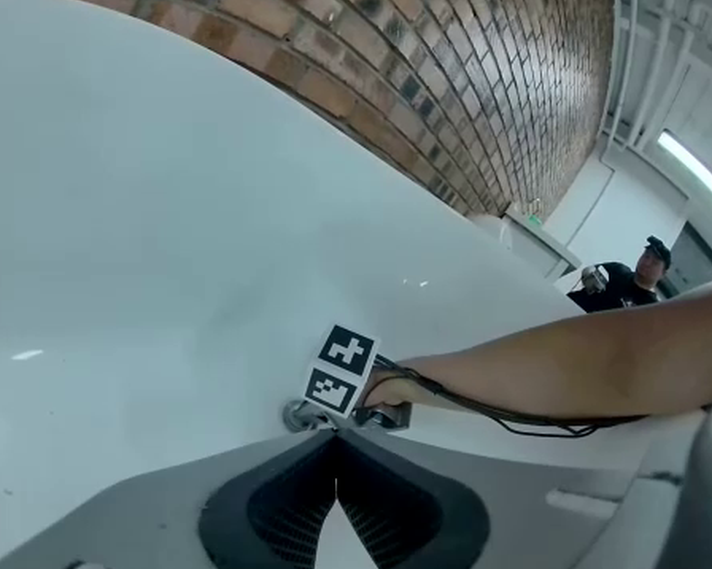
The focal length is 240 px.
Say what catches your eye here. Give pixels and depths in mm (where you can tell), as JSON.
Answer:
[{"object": "person", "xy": [630, 275]}, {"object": "brick wall", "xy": [367, 5]}, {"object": "stopper", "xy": [299, 415], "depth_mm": 348}]

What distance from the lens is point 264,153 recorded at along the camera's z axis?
302 mm

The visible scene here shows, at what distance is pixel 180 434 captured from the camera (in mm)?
246

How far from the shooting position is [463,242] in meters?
0.450

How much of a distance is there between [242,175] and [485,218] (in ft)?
2.545

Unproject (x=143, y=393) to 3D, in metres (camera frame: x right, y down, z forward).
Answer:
(-0.291, 0.150, 0.237)

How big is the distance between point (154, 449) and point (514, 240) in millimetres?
1634

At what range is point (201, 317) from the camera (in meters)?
0.342

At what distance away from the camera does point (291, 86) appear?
31.0 centimetres

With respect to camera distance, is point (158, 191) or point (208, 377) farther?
point (208, 377)

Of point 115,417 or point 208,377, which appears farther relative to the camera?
point 208,377

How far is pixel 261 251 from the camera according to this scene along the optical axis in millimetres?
384

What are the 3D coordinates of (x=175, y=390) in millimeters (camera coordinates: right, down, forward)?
(-261, 154, 273)

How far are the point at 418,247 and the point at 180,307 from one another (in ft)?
1.439

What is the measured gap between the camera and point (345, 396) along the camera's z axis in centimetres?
25.1

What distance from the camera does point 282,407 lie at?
0.366m

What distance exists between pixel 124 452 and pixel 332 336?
32.2cm

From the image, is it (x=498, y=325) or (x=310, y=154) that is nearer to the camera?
(x=310, y=154)
